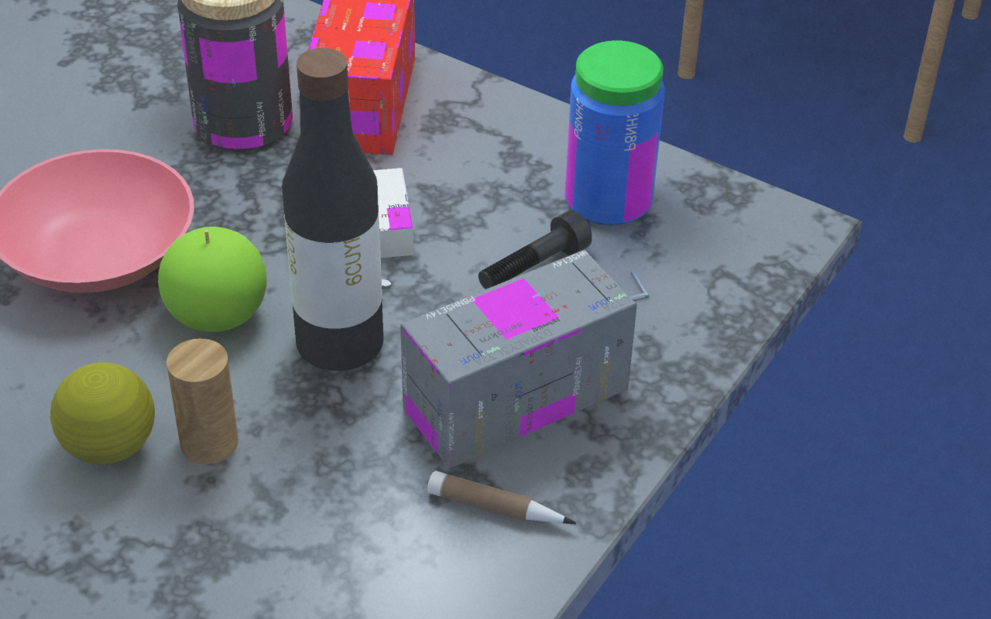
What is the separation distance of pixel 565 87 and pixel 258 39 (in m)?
1.555

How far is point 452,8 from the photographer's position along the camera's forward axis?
2922mm

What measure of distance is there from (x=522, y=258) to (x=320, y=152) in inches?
8.48

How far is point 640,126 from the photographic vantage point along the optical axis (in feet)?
3.907

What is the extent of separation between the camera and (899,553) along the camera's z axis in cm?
208.4

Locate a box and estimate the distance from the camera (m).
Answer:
[516,357], 1.048 m

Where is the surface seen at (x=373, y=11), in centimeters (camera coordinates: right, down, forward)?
(-9.5, -23.2, 132.5)

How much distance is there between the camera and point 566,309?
1075 millimetres

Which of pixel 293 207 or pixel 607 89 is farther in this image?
pixel 607 89

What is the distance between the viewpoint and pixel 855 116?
2720 millimetres

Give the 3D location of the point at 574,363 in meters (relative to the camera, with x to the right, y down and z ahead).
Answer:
(0.050, 0.034, 1.084)

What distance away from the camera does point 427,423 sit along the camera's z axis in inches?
42.79

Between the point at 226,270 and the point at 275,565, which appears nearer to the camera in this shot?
the point at 275,565

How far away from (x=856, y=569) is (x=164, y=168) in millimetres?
1151

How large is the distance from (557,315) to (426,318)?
0.082 metres

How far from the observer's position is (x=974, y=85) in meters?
2.787

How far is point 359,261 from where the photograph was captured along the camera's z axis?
1.083 meters
